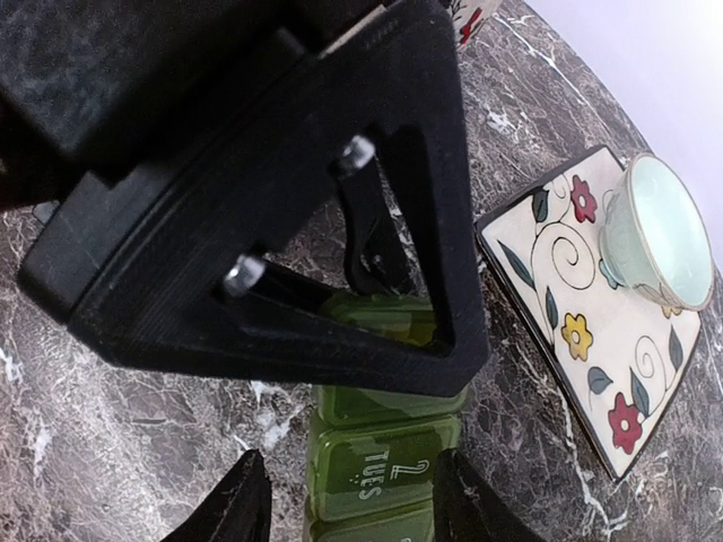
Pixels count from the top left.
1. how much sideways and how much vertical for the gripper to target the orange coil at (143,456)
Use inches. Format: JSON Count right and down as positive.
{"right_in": null, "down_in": null}
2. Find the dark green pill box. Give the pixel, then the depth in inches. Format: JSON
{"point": [384, 452], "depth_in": 3.5}
